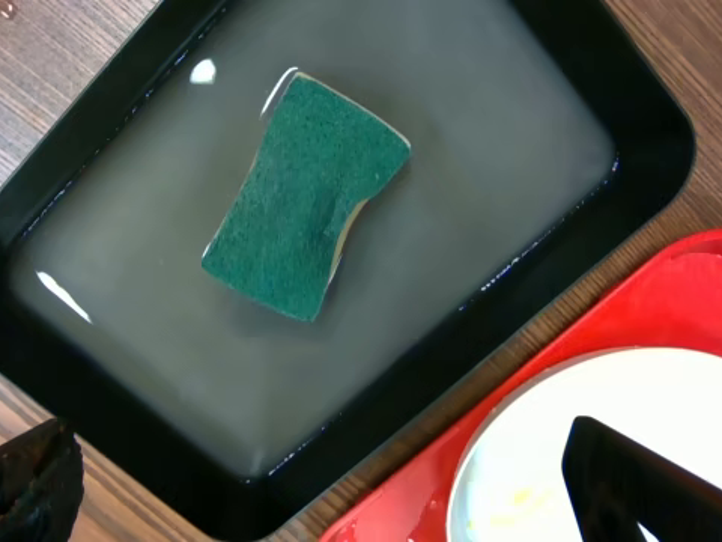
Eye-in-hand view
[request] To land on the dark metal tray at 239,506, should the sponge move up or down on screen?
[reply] down
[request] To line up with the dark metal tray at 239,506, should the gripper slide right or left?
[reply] left
